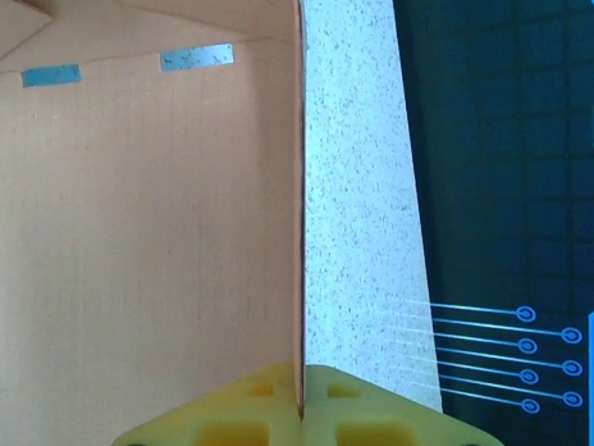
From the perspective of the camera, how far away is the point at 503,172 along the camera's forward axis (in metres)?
0.45

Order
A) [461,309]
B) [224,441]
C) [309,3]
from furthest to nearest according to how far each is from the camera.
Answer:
1. [461,309]
2. [309,3]
3. [224,441]

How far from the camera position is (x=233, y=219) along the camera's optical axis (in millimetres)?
158

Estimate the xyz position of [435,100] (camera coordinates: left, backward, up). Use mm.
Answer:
(-126, -450, 111)

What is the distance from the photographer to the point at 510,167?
0.44 metres

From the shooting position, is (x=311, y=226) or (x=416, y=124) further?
(x=416, y=124)

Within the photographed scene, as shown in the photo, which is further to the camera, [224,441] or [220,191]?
[220,191]

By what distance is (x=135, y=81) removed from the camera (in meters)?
0.16

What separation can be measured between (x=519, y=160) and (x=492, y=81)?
7.3 centimetres

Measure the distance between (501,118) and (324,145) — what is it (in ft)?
0.64

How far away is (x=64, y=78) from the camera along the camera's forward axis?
0.16 m

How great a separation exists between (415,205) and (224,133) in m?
0.34

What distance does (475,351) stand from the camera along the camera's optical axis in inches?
20.93

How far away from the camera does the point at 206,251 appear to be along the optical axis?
0.16 meters

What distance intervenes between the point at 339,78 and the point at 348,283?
5.58 inches

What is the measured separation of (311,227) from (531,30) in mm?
248

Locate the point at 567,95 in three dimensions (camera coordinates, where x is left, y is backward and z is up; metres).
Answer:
(-0.217, -0.395, 0.102)

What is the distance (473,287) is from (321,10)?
0.32m

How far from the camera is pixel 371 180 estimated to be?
383mm

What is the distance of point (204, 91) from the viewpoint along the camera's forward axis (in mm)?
155

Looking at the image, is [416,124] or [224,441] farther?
[416,124]

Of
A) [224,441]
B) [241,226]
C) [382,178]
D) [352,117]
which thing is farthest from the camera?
[382,178]

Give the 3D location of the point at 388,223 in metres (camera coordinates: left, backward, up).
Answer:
(-0.075, -0.412, 0.000)
